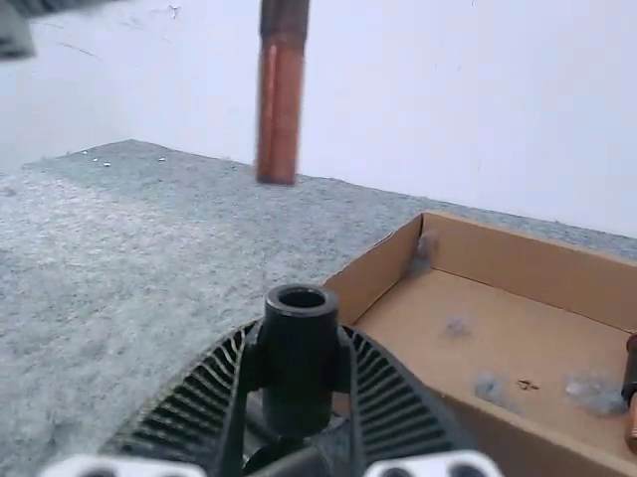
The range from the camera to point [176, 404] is 89 millimetres.
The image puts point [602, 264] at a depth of 248 millimetres.
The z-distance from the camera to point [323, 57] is 452 millimetres.
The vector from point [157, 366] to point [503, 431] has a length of 165 millimetres.
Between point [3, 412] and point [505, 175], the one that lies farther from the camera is point [505, 175].
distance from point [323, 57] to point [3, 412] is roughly 390 millimetres
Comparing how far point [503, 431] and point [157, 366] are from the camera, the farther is point [157, 366].
